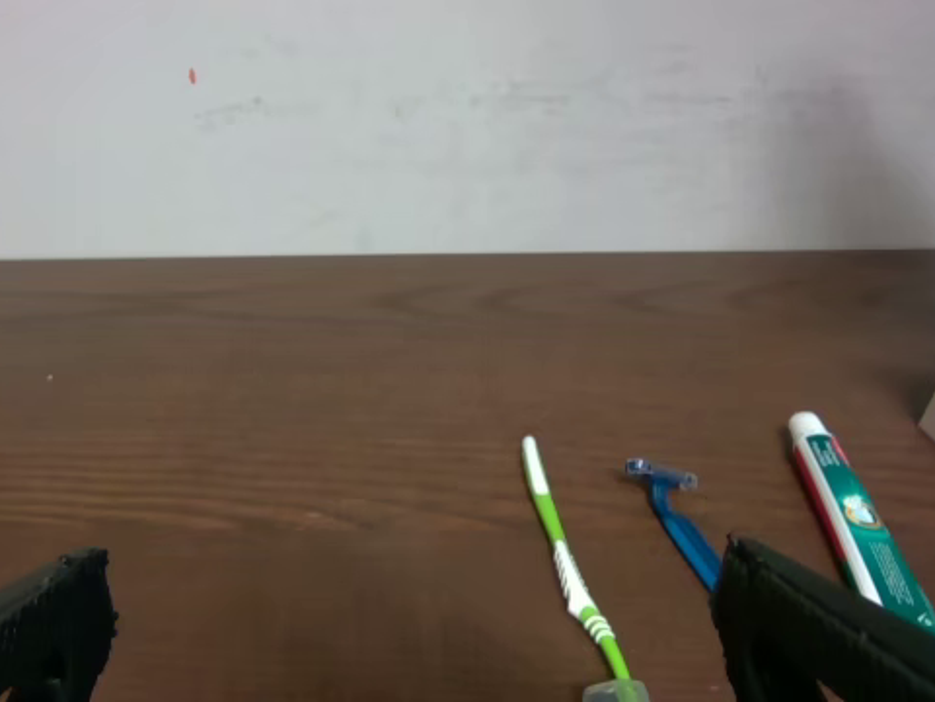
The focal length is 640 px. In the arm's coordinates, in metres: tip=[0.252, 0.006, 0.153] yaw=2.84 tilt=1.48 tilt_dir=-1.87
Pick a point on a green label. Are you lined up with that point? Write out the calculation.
Green label: at (904, 597)
Where the gripper would land if it went straight down: below the image
Offset right in the image: about 0.213 m
Offset up in the image: about 0.108 m
Image right, in the arm's axes = (cos(yaw), sin(yaw)) = (cos(2.84), sin(2.84)) = (-0.955, 0.297)
Image up, in the arm's axes = (-sin(yaw), cos(yaw)) = (-0.297, -0.955)
Move = offset right * image right + offset up * image up = 0.213 * (-0.955, 0.297) + 0.108 * (-0.297, -0.955) = (-0.235, -0.040) m
Goal = tip + move = (0.252, 0.006) + (-0.235, -0.040) = (0.017, -0.034) m
Length of the move = sqrt((-0.235)^2 + (-0.040)^2) = 0.238 m
Lined up (within 0.02 m)? 0.238 >= 0.02, so no
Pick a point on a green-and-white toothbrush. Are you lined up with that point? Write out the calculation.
Green-and-white toothbrush: at (565, 568)
Where the gripper would land if it went straight down: below the image
Offset right in the image: about 0.077 m
Offset up in the image: about 0.131 m
Image right, in the arm's axes = (cos(yaw), sin(yaw)) = (cos(2.84), sin(2.84)) = (-0.955, 0.297)
Image up, in the arm's axes = (-sin(yaw), cos(yaw)) = (-0.297, -0.955)
Move = offset right * image right + offset up * image up = 0.077 * (-0.955, 0.297) + 0.131 * (-0.297, -0.955) = (-0.112, -0.102) m
Goal = tip + move = (0.252, 0.006) + (-0.112, -0.102) = (0.140, -0.096) m
Length of the move = sqrt((-0.112)^2 + (-0.102)^2) = 0.151 m
Lined up (within 0.02 m)? 0.151 >= 0.02, so no
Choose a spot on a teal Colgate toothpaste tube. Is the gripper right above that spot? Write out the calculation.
Teal Colgate toothpaste tube: at (873, 564)
Where the gripper would land if it went straight down: below the image
Offset right in the image: about 0.209 m
Offset up in the image: about 0.124 m
Image right, in the arm's axes = (cos(yaw), sin(yaw)) = (cos(2.84), sin(2.84)) = (-0.955, 0.297)
Image up, in the arm's axes = (-sin(yaw), cos(yaw)) = (-0.297, -0.955)
Move = offset right * image right + offset up * image up = 0.209 * (-0.955, 0.297) + 0.124 * (-0.297, -0.955) = (-0.236, -0.056) m
Goal = tip + move = (0.252, 0.006) + (-0.236, -0.056) = (0.016, -0.050) m
Length of the move = sqrt((-0.236)^2 + (-0.056)^2) = 0.243 m
Lined up (within 0.02 m)? 0.243 >= 0.02, so no
